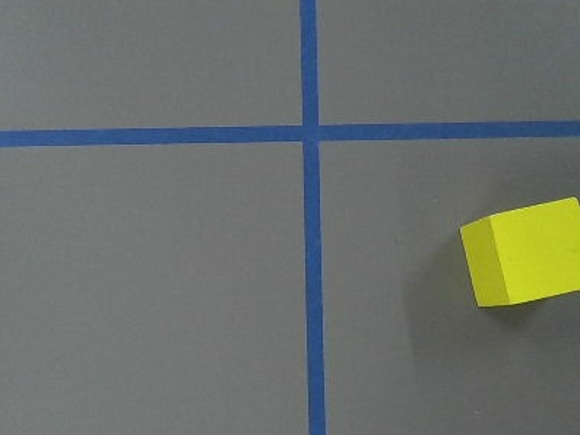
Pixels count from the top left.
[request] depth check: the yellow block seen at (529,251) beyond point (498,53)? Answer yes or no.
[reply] no
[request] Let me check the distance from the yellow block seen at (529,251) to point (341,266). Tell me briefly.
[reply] About 10.6 centimetres.
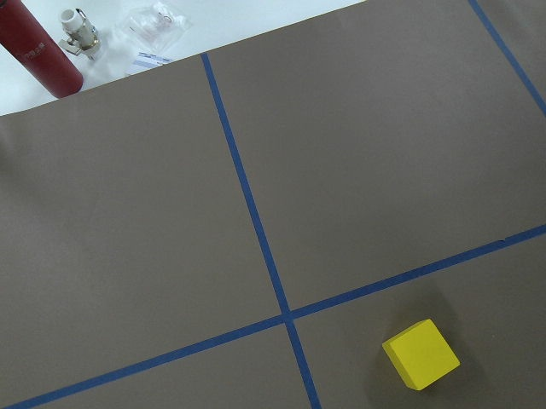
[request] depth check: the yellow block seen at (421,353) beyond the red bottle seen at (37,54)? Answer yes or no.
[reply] no
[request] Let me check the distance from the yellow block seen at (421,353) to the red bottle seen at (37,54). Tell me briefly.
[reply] About 67.7 centimetres.
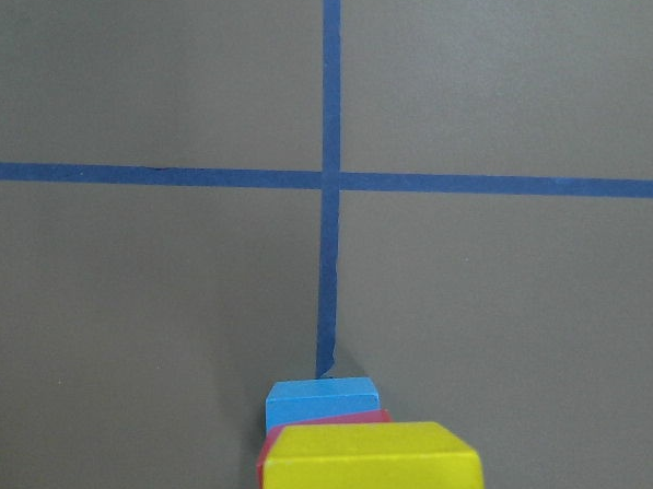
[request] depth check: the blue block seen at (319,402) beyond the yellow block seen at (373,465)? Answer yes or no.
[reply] yes
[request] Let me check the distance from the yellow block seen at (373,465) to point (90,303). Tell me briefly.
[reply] About 19.7 centimetres.
